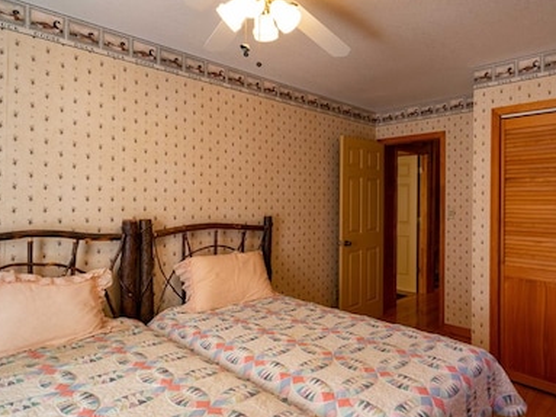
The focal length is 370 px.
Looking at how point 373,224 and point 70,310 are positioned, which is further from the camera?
point 373,224

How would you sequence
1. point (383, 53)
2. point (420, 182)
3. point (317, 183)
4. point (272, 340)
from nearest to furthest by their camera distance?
point (272, 340)
point (383, 53)
point (317, 183)
point (420, 182)

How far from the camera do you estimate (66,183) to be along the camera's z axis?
2.46m

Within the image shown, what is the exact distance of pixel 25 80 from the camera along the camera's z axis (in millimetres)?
2322

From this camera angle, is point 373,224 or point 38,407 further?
point 373,224

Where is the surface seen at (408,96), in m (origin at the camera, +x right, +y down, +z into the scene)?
(1.33, -1.14, 3.49)

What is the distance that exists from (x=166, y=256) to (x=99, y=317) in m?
0.62

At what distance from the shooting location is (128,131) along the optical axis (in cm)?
264

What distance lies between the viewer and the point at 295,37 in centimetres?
237

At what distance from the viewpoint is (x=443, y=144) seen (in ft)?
11.7

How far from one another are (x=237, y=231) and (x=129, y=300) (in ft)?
2.92

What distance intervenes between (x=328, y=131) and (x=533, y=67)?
194 centimetres

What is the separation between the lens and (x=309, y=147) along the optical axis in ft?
11.8

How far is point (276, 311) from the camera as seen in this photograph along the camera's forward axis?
8.18 ft

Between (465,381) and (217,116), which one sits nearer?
(465,381)

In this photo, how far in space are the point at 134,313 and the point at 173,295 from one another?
1.05ft

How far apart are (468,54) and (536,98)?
0.60 m

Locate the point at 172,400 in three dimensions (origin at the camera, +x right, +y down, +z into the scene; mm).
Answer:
(-356, 681, 1493)

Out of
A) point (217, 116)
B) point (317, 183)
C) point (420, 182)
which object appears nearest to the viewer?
point (217, 116)

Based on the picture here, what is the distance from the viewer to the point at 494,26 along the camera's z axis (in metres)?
1.95

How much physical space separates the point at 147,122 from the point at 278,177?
1152 mm

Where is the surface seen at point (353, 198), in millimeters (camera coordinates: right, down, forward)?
(805, -113, 3766)

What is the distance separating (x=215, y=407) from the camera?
142cm
